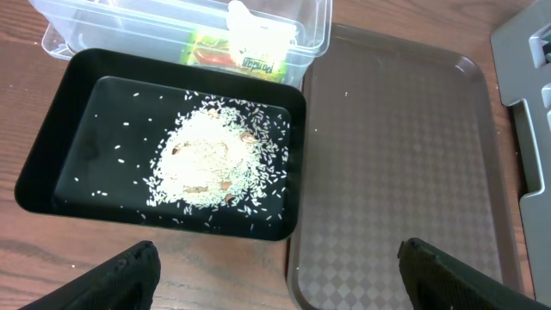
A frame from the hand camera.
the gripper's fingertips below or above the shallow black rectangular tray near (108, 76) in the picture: below
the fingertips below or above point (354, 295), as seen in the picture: above
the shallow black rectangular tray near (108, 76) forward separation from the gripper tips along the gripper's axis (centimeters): 28.2
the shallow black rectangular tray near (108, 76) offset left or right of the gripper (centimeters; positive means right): -21.1
